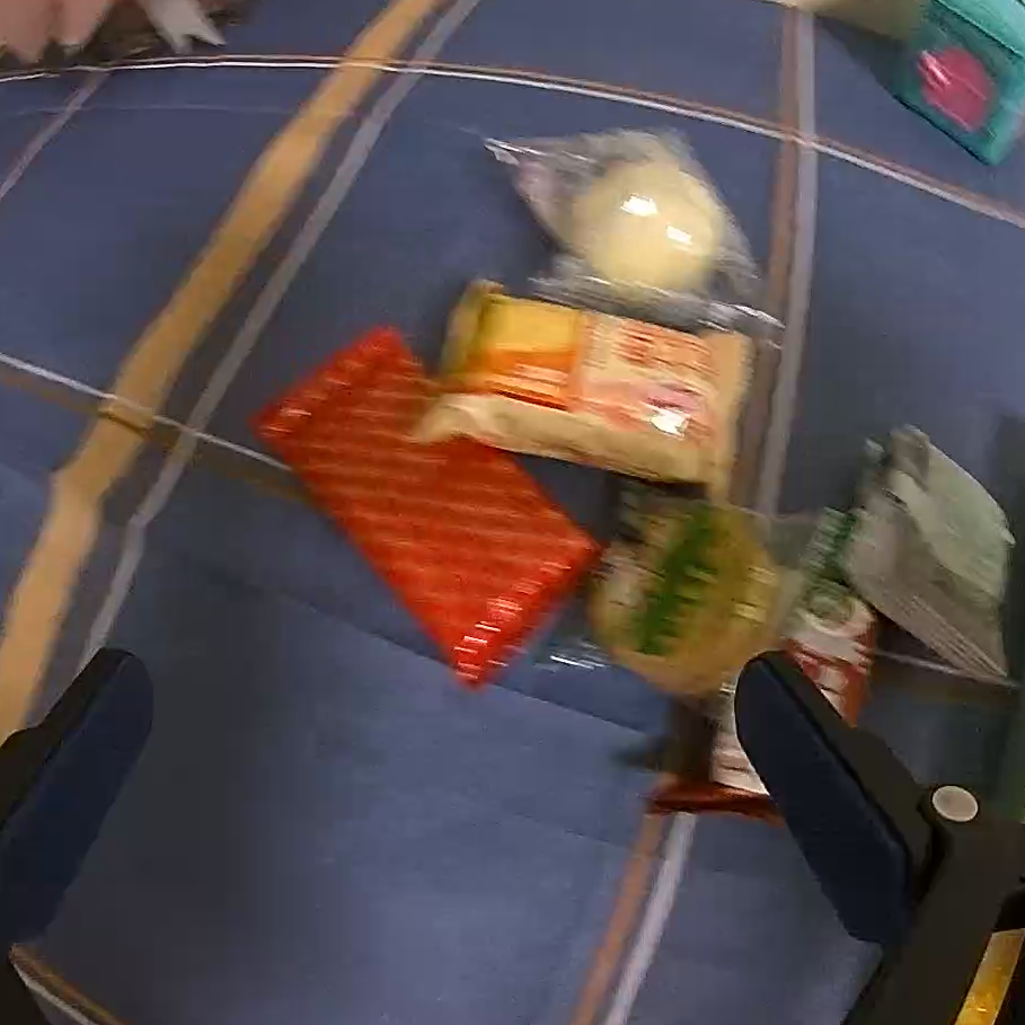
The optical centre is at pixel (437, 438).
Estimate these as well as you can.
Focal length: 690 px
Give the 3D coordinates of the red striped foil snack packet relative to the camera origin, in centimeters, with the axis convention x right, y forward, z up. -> (-0.2, 21.4, -1.4)
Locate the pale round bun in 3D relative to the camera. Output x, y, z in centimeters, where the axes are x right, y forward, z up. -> (6.7, 21.4, 7.9)
